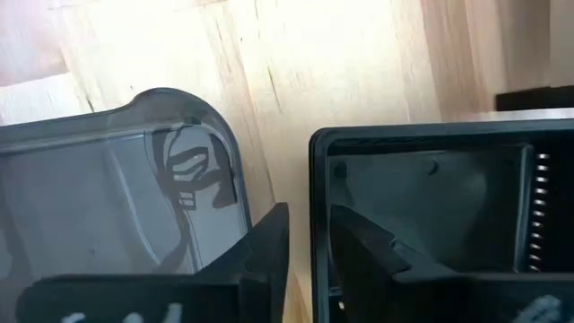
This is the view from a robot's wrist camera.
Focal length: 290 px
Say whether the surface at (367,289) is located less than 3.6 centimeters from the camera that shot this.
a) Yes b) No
b)
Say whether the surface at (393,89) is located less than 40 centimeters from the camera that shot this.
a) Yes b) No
a)
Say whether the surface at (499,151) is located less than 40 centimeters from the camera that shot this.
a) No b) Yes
b)
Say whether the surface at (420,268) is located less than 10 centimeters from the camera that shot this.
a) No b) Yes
b)
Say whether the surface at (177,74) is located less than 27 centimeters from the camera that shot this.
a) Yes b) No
a)
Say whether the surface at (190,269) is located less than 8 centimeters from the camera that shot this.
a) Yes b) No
b)
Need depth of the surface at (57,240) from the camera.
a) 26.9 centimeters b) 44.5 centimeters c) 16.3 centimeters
c)
